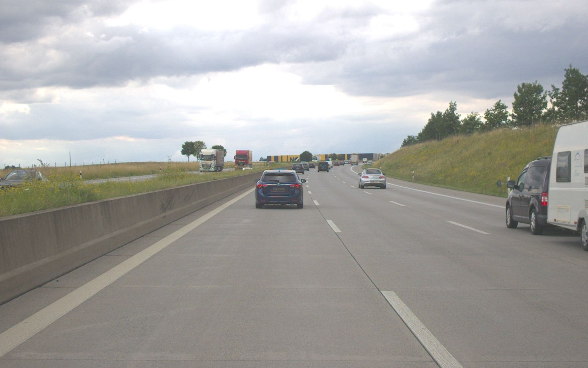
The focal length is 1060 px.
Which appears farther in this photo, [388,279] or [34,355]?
[388,279]

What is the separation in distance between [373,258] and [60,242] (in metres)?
5.75

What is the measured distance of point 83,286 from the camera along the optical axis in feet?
44.1

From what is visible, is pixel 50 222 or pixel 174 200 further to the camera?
pixel 174 200

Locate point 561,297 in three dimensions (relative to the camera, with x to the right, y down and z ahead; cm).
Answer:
(321, 135, 1271)

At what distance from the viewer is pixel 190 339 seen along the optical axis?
376 inches

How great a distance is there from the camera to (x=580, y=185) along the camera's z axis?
20575 millimetres

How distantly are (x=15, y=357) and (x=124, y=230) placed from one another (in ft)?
38.4

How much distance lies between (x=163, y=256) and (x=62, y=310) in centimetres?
676

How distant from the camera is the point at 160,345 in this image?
357 inches

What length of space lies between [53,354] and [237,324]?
2.16m

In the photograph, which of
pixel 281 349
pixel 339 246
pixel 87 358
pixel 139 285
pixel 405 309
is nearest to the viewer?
pixel 87 358

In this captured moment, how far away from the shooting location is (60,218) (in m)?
14.9

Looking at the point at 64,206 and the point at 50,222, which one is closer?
the point at 50,222

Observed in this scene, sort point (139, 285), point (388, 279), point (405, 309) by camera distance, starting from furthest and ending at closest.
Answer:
point (388, 279)
point (139, 285)
point (405, 309)

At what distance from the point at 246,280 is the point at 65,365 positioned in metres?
6.16

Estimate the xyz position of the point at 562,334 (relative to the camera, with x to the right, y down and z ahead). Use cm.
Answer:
(250, 139, 985)

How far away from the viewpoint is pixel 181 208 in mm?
30014

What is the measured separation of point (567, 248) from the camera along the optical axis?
20193mm

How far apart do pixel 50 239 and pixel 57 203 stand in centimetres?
179

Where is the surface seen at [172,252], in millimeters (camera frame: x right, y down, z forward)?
(-2161, 1213, 18810)

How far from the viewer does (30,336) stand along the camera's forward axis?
958 cm

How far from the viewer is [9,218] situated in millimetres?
12944
